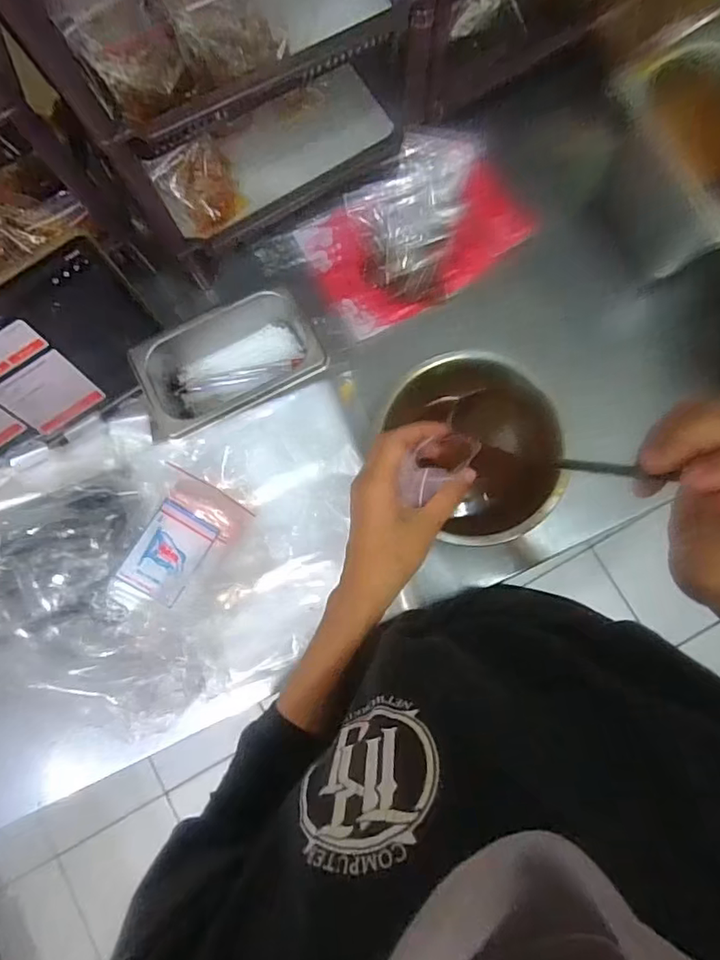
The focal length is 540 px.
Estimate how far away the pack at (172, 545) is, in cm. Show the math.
Opposite edges: (191, 474), (127, 611)
Actual size ~ 14.5 cm
Size in the image = sqrt((191 - 127)**2 + (611 - 474)**2) = 151 px
Depth = focal length * actual size / size in the image = 540 * 14.5 / 151 = 51.9 cm
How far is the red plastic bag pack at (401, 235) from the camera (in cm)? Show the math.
Opposite edges: (321, 295), (495, 170)
Actual size ~ 22.6 cm
Size in the image = sqrt((495 - 321)**2 + (295 - 170)**2) = 214 px
Depth = focal length * actual size / size in the image = 540 * 22.6 / 214 = 57.0 cm
